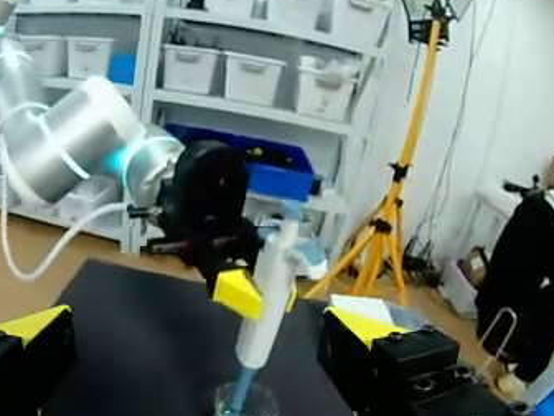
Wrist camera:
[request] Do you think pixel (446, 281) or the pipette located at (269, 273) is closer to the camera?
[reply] the pipette located at (269, 273)
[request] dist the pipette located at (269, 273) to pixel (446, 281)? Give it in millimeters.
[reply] 2491 mm
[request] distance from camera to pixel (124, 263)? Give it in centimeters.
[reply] 179.4 cm
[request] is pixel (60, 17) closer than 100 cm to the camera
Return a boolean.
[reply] false
